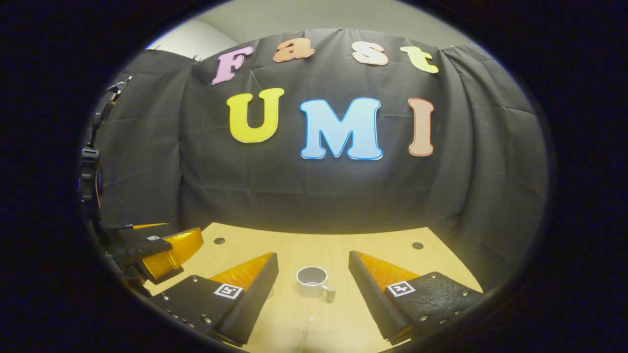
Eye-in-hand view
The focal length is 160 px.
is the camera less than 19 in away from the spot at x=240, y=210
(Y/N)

N.

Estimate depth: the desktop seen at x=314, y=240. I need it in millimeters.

About 618 mm.

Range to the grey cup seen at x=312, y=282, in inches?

About 15.1 in.

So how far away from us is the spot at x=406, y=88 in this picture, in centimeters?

About 51.7 cm.

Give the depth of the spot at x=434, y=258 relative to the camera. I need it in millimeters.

About 399 mm.

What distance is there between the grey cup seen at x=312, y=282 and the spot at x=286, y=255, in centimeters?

About 16.8 cm.

